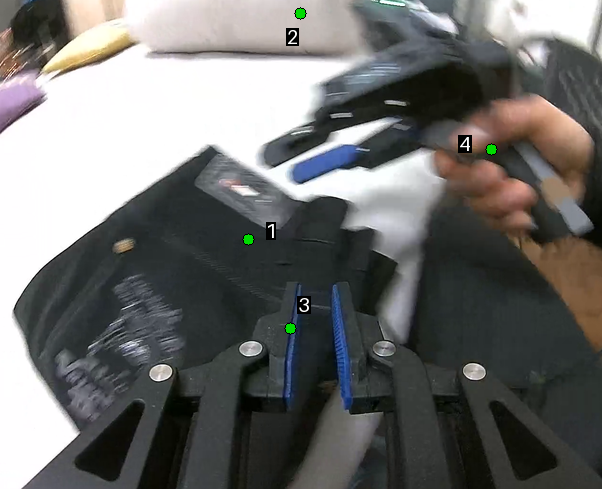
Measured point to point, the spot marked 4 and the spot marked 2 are 51 cm apart.
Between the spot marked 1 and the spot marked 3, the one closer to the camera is the spot marked 3.
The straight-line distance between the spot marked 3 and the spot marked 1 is 14 cm.
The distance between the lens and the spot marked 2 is 45 cm.
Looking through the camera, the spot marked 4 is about 15 cm away.
